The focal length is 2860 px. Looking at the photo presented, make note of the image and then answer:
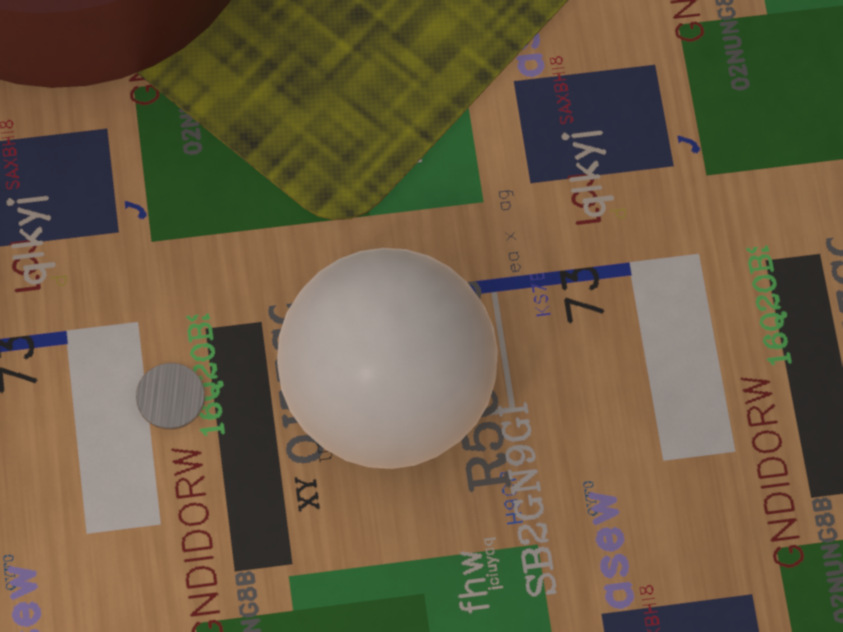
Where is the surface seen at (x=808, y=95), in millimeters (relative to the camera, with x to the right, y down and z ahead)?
(110, -63, 816)

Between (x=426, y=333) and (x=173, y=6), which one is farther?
(x=173, y=6)

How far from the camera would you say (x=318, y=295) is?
0.738m

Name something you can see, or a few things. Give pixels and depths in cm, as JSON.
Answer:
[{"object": "coin", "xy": [170, 396], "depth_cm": 77.8}]

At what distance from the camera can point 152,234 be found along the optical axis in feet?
2.611

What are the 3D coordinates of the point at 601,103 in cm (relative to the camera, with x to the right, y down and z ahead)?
(5.1, -6.1, 81.3)

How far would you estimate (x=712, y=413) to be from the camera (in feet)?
2.566

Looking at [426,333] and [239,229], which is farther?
[239,229]

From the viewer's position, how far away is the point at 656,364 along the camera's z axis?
787 mm

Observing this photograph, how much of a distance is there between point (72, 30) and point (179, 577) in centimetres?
15.1

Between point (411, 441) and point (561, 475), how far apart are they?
5.8cm

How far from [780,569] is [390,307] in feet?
0.432

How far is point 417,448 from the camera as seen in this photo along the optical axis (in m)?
0.739

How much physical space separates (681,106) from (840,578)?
14.3cm

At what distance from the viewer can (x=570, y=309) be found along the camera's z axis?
0.792 meters

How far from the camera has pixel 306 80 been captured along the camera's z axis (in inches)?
31.96

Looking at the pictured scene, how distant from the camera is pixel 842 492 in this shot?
2.544 ft
